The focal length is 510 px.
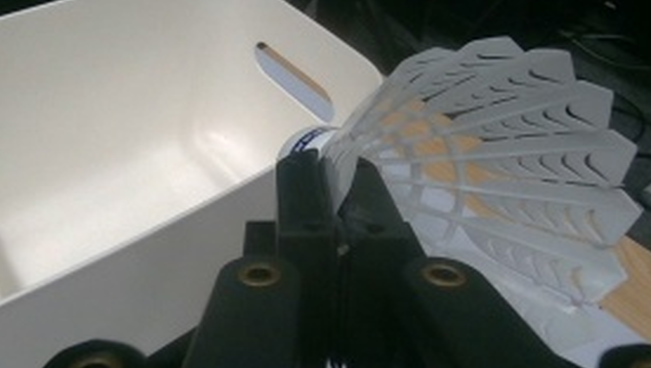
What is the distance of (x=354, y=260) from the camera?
8.2 centimetres

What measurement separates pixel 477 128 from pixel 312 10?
145.7cm

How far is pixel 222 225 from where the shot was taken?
0.721 ft

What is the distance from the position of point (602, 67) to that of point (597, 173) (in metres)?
1.790

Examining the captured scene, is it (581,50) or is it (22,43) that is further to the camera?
(581,50)

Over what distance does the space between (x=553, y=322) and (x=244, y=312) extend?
0.129 m

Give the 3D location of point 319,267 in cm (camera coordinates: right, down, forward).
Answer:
(-0.1, 1.3, 8.3)

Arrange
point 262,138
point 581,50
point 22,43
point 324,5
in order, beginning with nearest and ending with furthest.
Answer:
point 22,43 → point 262,138 → point 324,5 → point 581,50

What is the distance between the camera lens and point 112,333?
0.726 ft

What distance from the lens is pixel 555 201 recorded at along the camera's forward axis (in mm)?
160

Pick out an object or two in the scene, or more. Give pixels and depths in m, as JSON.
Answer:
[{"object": "white plastic shuttlecock", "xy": [489, 154], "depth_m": 0.166}]

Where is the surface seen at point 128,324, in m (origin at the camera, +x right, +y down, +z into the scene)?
(-0.089, 0.063, 0.225)

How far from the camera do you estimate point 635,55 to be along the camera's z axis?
1.769 m

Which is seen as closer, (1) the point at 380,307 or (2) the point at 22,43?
(1) the point at 380,307

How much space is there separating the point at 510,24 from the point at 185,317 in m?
1.424

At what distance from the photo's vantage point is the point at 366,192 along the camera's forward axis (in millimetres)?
104

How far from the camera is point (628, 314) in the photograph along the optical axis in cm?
38.8

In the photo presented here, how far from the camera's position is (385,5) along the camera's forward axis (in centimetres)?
149.9
